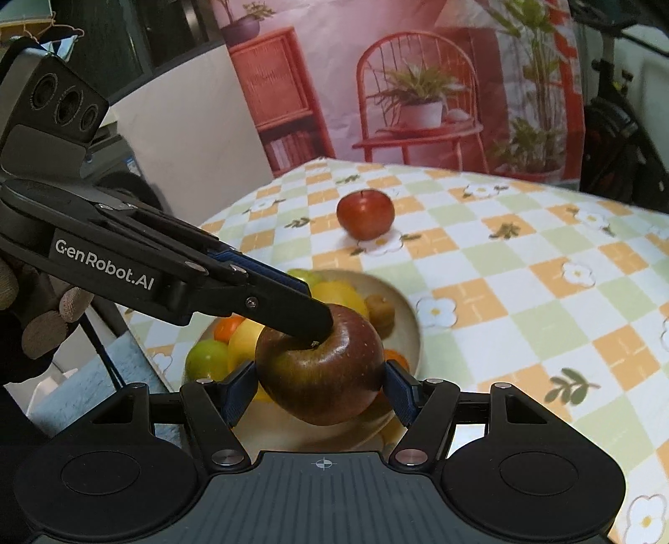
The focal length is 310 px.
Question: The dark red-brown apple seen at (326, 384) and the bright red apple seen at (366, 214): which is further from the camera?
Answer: bright red apple

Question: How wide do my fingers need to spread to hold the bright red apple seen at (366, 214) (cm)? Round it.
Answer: 7

